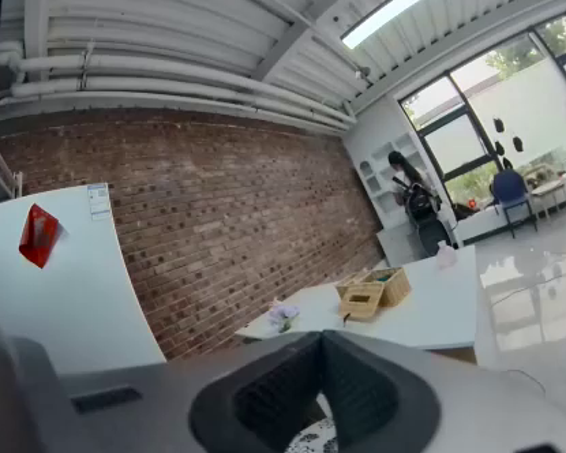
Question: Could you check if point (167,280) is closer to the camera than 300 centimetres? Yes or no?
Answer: yes

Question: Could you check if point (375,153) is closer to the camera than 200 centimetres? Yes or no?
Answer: no

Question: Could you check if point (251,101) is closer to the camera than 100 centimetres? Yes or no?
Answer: no

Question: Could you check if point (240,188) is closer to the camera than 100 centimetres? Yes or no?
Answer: no

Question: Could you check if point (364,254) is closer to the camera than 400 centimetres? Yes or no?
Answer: yes

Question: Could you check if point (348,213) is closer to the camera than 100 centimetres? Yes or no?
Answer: no

